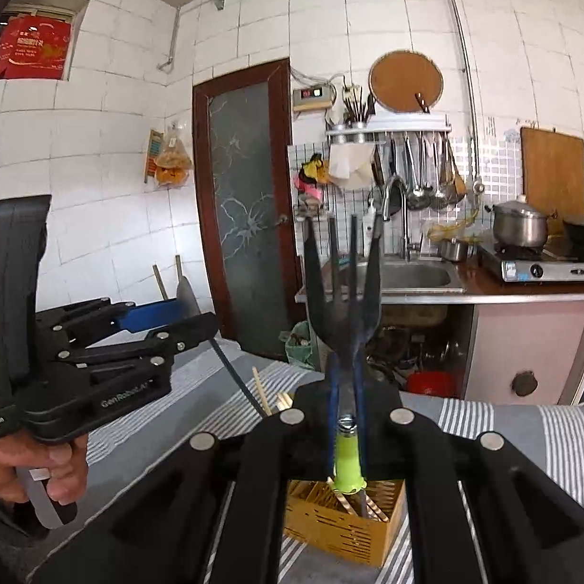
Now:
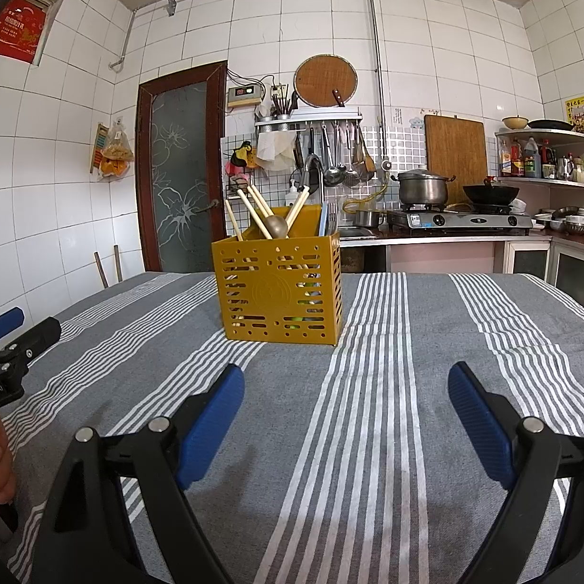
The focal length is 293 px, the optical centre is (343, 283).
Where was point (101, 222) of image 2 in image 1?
[160, 233]
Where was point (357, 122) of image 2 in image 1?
[445, 134]
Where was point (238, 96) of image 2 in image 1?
[304, 99]
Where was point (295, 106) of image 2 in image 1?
[372, 111]
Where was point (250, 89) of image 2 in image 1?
[318, 91]
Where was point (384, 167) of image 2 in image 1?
[476, 189]
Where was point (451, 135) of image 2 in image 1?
[550, 153]
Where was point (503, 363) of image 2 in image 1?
out of view
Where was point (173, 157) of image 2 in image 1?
[236, 166]
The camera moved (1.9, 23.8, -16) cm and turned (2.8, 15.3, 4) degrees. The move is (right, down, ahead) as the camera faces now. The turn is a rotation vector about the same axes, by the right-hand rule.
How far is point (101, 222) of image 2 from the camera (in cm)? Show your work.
In image 1: (160, 233)
Lens distortion: too large to triangulate
Estimated depth ≈ 138.5 cm
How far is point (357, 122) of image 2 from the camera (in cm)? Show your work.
In image 1: (445, 134)
Lens distortion: too large to triangulate
Estimated depth ≈ 147.7 cm
